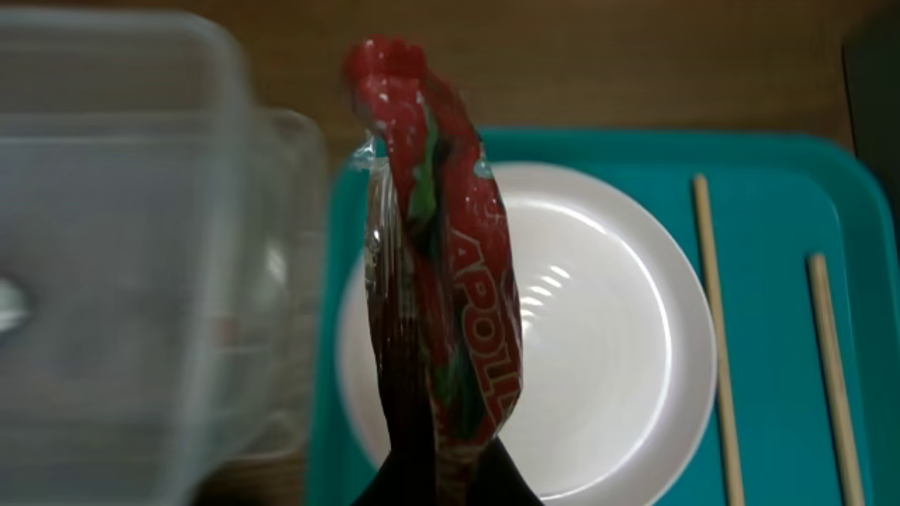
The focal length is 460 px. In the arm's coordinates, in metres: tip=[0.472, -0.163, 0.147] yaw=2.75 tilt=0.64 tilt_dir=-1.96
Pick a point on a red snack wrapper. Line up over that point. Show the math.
Red snack wrapper: pixel (445, 323)
Where the gripper would land: (448, 369)
Error right in the picture ≈ 0.000 m
Error up in the picture ≈ 0.018 m
Picture right, in the arm's axes = (cos(yaw), sin(yaw)) = (cos(2.75), sin(2.75)) = (-0.924, 0.382)
Picture up, in the arm's axes = (-sin(yaw), cos(yaw)) = (-0.382, -0.924)
Move = error right × picture right + error up × picture up = 0.000 × (-0.924, 0.382) + 0.018 × (-0.382, -0.924) = (-0.007, -0.017) m
Target = tip + move = (0.472, -0.163) + (-0.007, -0.017) = (0.465, -0.180) m
Length of the move = √((-0.007)² + (-0.017)²) = 0.018 m
Lined up already (within 0.02 m)? 0.018 < 0.02, so yes
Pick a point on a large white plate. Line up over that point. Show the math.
Large white plate: pixel (605, 429)
Where the gripper would land: (448, 369)
Error right in the picture ≈ 0.080 m
Error up in the picture ≈ -0.030 m
Picture right, in the arm's axes = (cos(yaw), sin(yaw)) = (cos(2.75), sin(2.75)) = (-0.924, 0.382)
Picture up, in the arm's axes = (-sin(yaw), cos(yaw)) = (-0.382, -0.924)
Move = error right × picture right + error up × picture up = 0.080 × (-0.924, 0.382) + (-0.030) × (-0.382, -0.924) = (-0.062, 0.058) m
Target = tip + move = (0.472, -0.163) + (-0.062, 0.058) = (0.410, -0.105) m
Length of the move = √((-0.062)² + 0.058²) = 0.085 m
Lined up already (within 0.02 m)? 0.085 ≥ 0.02, so no
